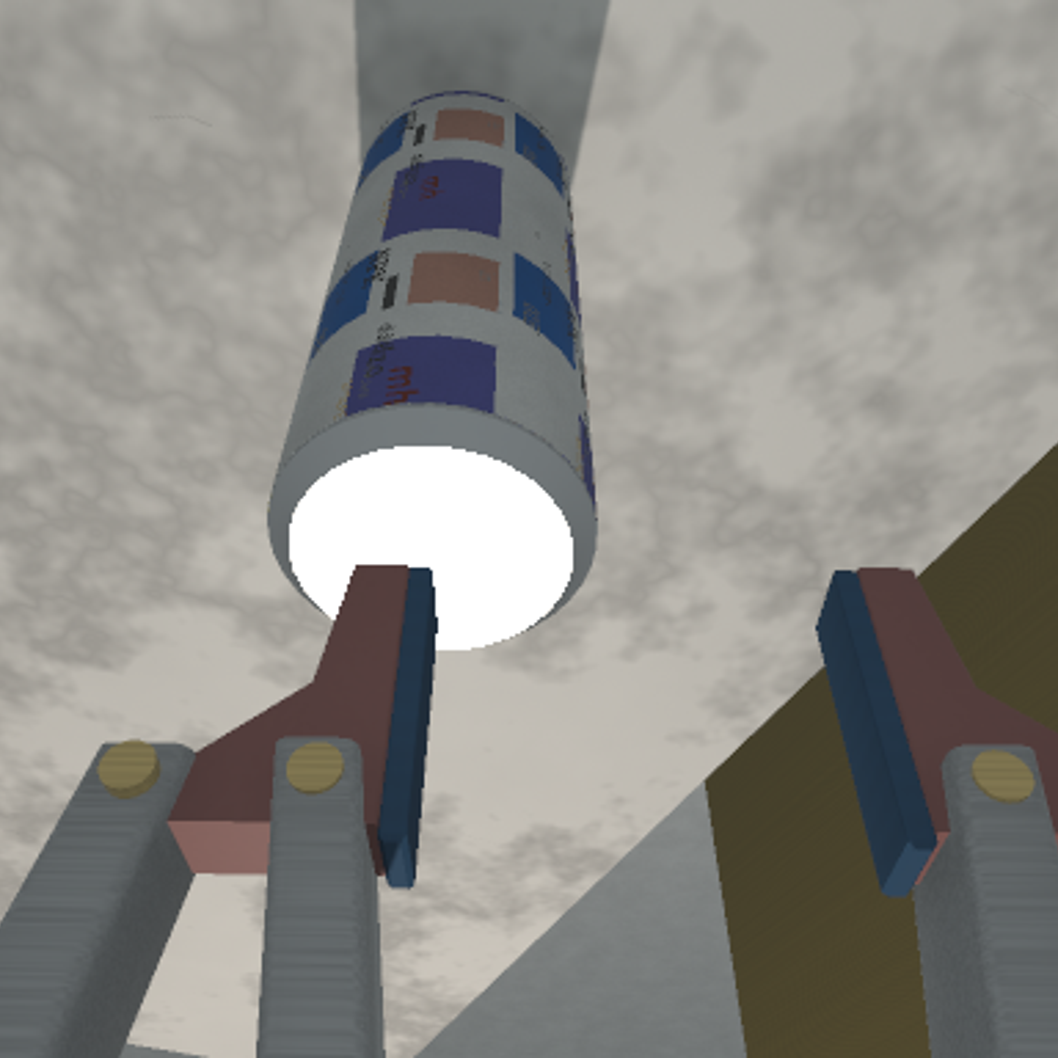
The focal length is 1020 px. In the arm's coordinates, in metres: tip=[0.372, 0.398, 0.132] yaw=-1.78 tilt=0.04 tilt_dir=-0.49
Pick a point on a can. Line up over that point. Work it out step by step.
Can: at (447, 378)
Going straight down, the gripper lands at: (569, 34)
Offset right in the picture ≈ -0.022 m
Offset up in the picture ≈ -0.011 m
Picture right, in the arm's axes = (cos(yaw), sin(yaw)) = (cos(-1.78), sin(-1.78)) = (-0.208, -0.978)
Picture up, in the arm's axes = (-sin(yaw), cos(yaw)) = (0.978, -0.208)
Move = offset right * picture right + offset up * picture up = -0.022 * (-0.208, -0.978) + (-0.011) * (0.978, -0.208) = (-0.006, 0.024) m
New position = tip + move = (0.372, 0.398) + (-0.006, 0.024) = (0.366, 0.422) m
Distance to move = sqrt((-0.006)^2 + 0.024^2) = 0.025 m
Already lined up (within 0.02 m)? 0.025 >= 0.02, so no
